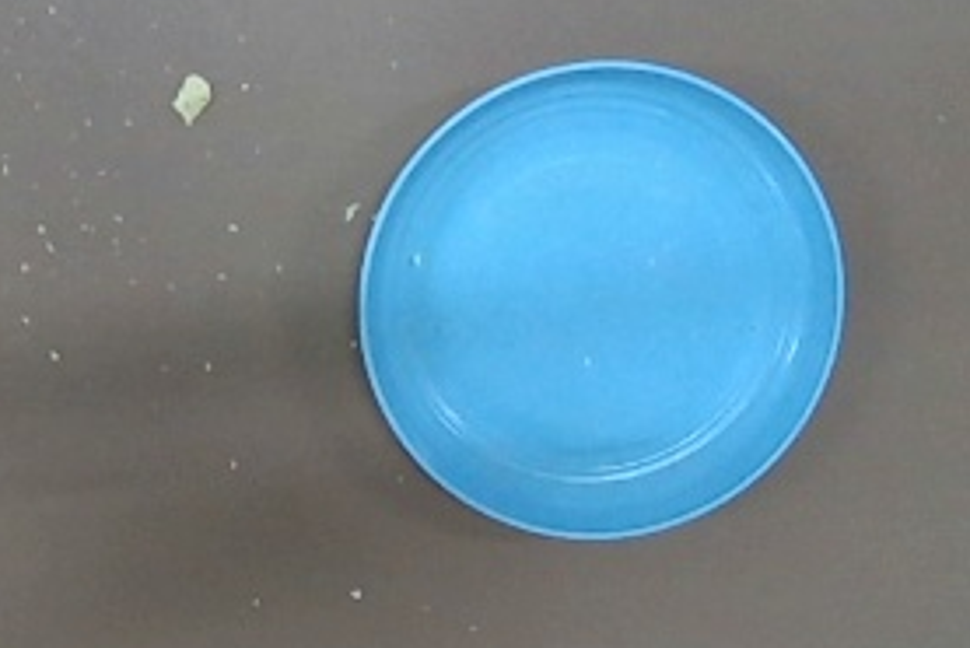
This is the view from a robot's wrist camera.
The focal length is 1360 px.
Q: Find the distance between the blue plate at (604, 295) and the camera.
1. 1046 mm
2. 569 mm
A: 2
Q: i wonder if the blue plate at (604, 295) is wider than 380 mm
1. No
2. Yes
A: 1
